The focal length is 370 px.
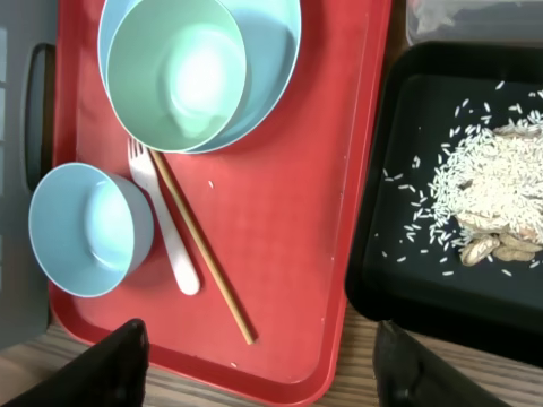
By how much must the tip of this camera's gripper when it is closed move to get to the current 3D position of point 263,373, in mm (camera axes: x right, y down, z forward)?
(-4, 113, 223)

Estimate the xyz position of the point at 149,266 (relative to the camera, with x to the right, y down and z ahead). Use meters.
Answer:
(-0.115, 0.059, 0.345)

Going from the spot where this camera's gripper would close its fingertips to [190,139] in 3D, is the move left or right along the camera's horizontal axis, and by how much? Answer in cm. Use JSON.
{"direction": "left", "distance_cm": 6.6}

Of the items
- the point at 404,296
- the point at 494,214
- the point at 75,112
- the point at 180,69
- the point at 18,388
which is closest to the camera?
the point at 494,214

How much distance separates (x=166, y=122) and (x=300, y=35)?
0.436 feet

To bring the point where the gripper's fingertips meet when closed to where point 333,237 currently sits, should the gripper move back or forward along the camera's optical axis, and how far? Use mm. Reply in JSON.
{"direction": "forward", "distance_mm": 193}

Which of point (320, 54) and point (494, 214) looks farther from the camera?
point (320, 54)

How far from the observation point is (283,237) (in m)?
0.30

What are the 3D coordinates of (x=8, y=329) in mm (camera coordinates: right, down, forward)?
(-277, 133, 376)

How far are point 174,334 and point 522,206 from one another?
0.979 feet

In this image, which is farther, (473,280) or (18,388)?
(18,388)

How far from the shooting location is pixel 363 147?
0.27m

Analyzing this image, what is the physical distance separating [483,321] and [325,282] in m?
0.11

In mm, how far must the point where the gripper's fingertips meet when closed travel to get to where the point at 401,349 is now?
35

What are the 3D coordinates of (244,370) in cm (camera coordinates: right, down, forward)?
(-2.4, 14.7, 32.3)

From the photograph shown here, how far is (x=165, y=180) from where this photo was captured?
0.32m

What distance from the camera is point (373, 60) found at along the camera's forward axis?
0.26 metres

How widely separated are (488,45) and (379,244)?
0.14 m

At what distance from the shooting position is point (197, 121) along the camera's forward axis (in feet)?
1.02

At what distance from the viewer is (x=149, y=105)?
1.026 ft

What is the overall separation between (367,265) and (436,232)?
5.4cm

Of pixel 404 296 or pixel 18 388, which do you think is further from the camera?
pixel 18 388

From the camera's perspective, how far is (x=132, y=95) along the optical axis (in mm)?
302

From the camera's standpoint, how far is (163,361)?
1.125ft

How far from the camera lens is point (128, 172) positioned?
343 mm

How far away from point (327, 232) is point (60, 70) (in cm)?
29.5

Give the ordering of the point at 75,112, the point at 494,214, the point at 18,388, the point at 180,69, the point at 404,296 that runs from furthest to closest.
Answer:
the point at 18,388
the point at 75,112
the point at 180,69
the point at 404,296
the point at 494,214
